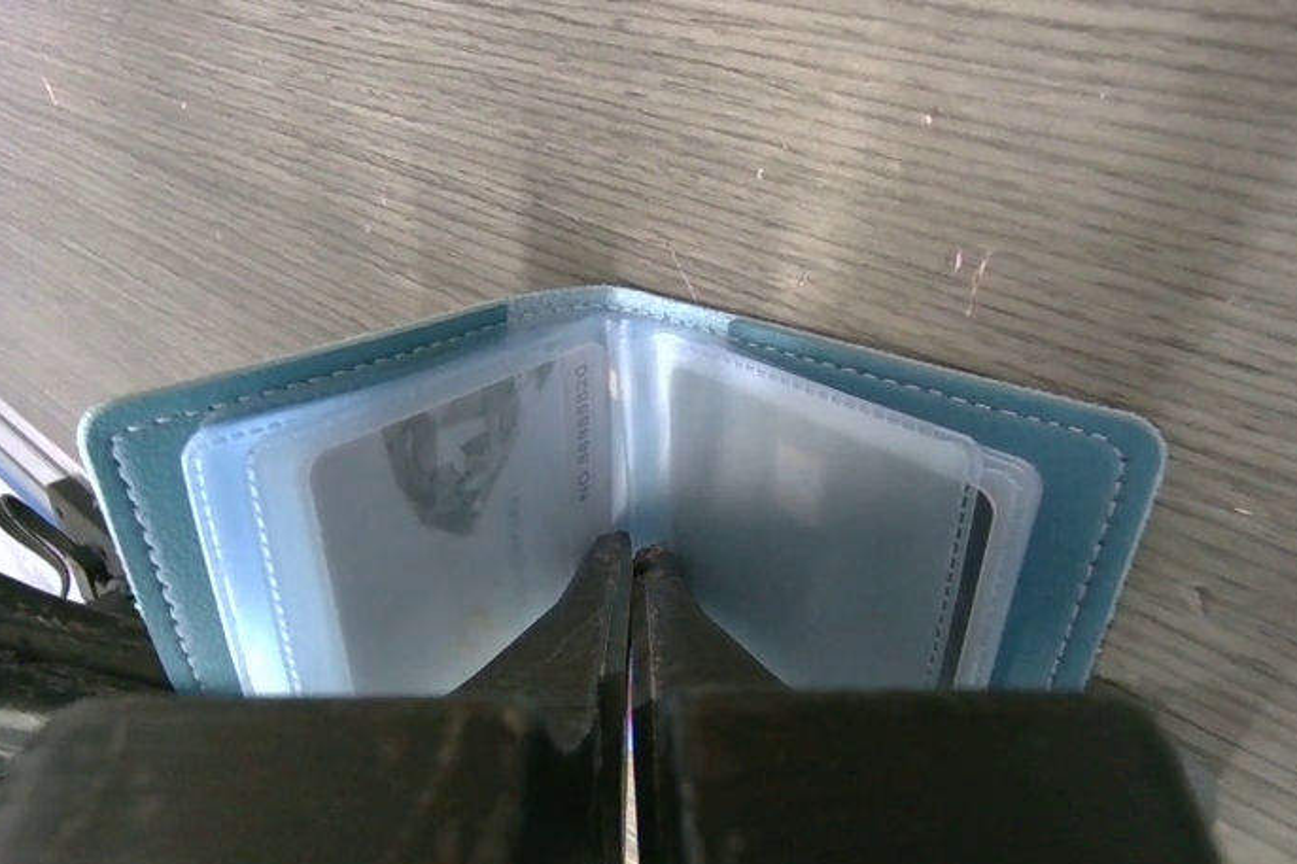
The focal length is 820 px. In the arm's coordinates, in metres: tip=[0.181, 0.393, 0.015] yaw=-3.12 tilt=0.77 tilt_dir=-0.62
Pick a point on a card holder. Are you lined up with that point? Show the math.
Card holder: pixel (751, 407)
Where the gripper would land if lowered vertically: (648, 552)
Offset right in the image ≈ 0.024 m
Offset up in the image ≈ 0.036 m
Image right, in the arm's axes = (cos(yaw), sin(yaw)) = (cos(-3.12), sin(-3.12)) = (-1.000, -0.022)
Image up, in the arm's axes = (-sin(yaw), cos(yaw)) = (0.022, -1.000)
Move = offset right × image right + offset up × image up = 0.024 × (-1.000, -0.022) + 0.036 × (0.022, -1.000) = (-0.023, -0.037) m
Target = tip + move = (0.181, 0.393) + (-0.023, -0.037) = (0.158, 0.356) m
Distance to move = √((-0.023)² + (-0.037)²) = 0.044 m
Lined up (within 0.02 m)? 0.044 ≥ 0.02, so no
